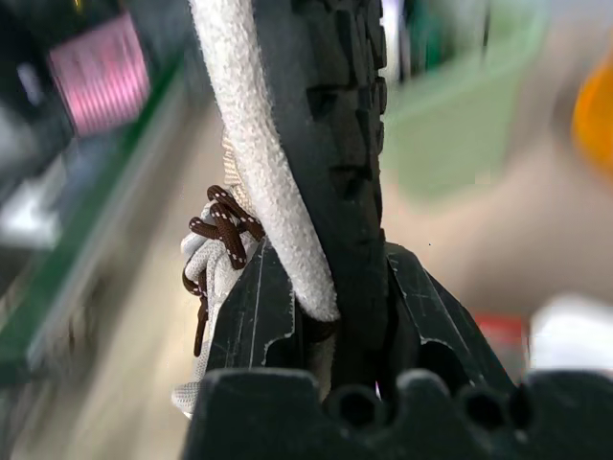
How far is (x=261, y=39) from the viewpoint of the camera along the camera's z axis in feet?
0.205

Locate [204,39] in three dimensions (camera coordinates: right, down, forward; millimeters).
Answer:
(-16, -32, 64)

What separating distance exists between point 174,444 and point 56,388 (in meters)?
0.147

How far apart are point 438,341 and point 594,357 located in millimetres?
176

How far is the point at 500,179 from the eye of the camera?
33.7cm

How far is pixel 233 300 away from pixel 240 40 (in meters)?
0.044

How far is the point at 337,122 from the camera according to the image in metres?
0.067

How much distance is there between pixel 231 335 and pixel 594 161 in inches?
13.60

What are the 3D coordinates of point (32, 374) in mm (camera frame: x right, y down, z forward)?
(-252, 137, 350)

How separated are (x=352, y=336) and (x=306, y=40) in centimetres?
5.2

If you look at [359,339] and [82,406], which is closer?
[359,339]

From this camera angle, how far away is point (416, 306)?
6.8 centimetres

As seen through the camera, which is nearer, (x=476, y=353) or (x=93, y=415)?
(x=476, y=353)

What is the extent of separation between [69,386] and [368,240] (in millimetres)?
433

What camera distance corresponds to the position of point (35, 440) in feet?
1.230

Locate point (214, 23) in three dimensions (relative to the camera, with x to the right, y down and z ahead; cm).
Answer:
(-1.4, -3.3, 6.1)

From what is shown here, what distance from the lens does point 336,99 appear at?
67 mm

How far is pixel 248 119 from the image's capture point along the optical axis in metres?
0.065

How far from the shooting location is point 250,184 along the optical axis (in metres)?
0.066

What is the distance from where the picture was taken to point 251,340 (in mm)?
60
